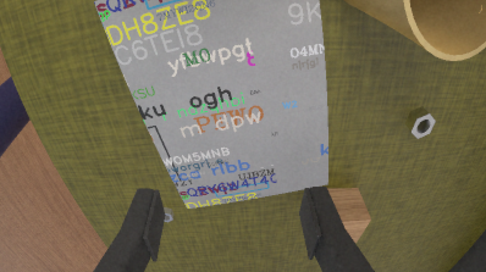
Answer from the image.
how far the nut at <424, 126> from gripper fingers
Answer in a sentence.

The distance from the fingertips to the nut at <424, 126> is 22.7 centimetres.

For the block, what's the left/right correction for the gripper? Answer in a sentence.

Laterally, the block lies away from the gripper tips by 12.4 centimetres to the right.

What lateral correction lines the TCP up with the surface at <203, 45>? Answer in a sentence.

In the left-right direction, the surface at <203, 45> is displaced from the claw by 1.7 centimetres to the left.

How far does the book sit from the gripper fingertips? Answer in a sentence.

The book lies roughly 9.1 centimetres from the fingertips.

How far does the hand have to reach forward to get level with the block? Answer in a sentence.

Along the tool axis, the block sits beyond the tool tip by 9.5 centimetres.

